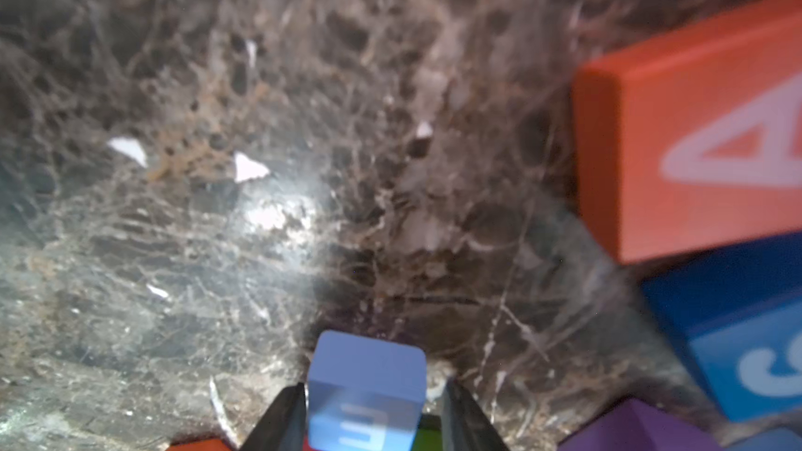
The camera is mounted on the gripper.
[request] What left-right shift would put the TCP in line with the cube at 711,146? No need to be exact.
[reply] 5 centimetres to the right
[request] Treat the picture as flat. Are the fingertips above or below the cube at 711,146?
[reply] below
